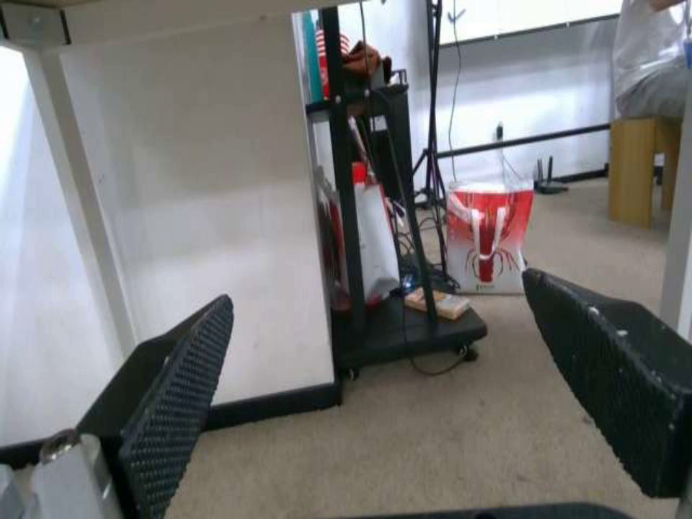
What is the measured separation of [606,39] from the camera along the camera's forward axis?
9.002 ft

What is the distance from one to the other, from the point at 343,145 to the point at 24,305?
805 millimetres

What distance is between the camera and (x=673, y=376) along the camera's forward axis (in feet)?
0.227

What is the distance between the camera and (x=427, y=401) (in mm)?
856

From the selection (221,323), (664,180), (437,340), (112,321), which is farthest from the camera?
(664,180)

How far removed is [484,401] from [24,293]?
1.086 metres

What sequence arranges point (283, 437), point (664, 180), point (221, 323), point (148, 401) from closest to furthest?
point (148, 401) < point (221, 323) < point (283, 437) < point (664, 180)

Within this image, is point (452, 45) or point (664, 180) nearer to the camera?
point (664, 180)

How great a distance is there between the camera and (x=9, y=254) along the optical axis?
0.776m

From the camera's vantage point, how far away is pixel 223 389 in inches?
34.42

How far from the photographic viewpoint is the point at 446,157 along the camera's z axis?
9.077 ft

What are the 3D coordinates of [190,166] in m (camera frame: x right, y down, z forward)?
(-0.344, -0.161, 0.759)

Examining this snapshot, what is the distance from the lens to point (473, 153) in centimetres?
273.4

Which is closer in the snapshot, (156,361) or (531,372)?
(156,361)

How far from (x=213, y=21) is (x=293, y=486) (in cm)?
66.0

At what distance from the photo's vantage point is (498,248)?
4.096ft

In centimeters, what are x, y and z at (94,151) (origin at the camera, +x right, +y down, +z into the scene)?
(-54.5, -18.4, 74.2)

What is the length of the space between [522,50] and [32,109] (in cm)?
305.9

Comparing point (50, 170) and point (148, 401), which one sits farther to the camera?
point (50, 170)

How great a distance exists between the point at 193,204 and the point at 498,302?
1015 mm

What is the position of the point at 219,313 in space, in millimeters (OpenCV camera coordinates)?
(-42, 12, 114)

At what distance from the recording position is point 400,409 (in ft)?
2.765

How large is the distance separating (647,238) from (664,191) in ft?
1.523
